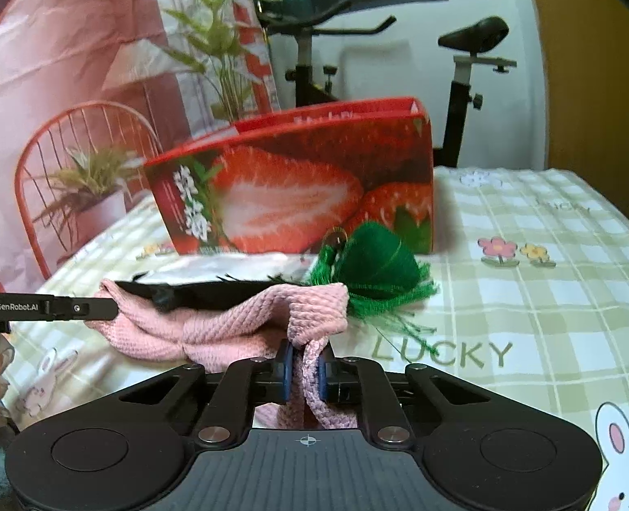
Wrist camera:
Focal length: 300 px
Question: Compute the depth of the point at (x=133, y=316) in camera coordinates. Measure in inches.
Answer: 8.1in

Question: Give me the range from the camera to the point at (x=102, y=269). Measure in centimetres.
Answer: 39.0cm

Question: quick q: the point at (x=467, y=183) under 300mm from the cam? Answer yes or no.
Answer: no

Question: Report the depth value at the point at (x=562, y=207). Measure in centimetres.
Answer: 29.6cm

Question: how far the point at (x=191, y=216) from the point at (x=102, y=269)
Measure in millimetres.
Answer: 211mm

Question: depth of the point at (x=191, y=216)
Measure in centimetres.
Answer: 32.4cm

